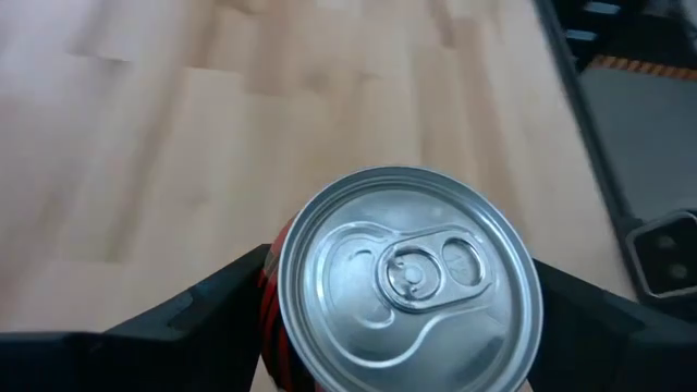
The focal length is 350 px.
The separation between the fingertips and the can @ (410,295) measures 33 millimeters.
